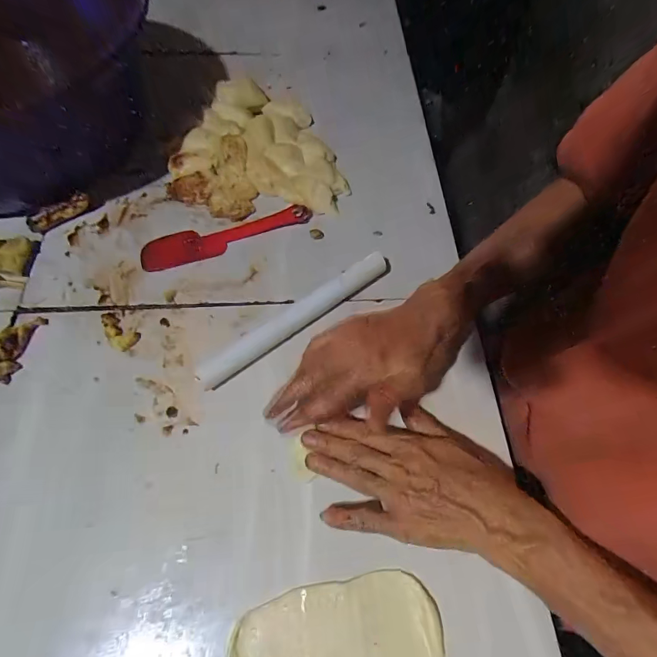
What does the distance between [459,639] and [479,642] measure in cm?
1.7

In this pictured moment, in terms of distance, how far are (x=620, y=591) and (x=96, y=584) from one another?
42.6 centimetres

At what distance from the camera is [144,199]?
494 mm

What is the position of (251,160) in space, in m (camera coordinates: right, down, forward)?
(-0.101, -0.219, 0.501)

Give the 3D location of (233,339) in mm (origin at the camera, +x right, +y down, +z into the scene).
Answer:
(-101, 12, 406)

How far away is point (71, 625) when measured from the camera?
0.342 meters

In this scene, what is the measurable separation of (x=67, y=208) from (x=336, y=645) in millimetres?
532

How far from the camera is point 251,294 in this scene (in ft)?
1.418

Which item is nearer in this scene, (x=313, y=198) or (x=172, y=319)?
(x=172, y=319)

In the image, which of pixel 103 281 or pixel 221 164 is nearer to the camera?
pixel 103 281

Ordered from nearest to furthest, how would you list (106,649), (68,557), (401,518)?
(401,518)
(106,649)
(68,557)

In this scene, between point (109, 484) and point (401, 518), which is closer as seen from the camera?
point (401, 518)

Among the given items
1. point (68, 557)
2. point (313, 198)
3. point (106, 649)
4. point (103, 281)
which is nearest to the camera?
point (106, 649)

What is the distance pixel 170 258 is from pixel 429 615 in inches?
16.93

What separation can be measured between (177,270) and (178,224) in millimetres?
69

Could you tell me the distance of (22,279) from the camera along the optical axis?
43.3 cm

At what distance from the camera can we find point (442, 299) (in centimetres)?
33.1

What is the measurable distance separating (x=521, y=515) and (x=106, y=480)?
0.397 meters

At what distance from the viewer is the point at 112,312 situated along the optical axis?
1.370 feet

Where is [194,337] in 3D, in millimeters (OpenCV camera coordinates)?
(-142, 10, 408)

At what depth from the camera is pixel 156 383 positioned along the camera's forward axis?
0.381m

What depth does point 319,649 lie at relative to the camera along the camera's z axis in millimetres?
286

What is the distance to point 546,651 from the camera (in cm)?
31.6
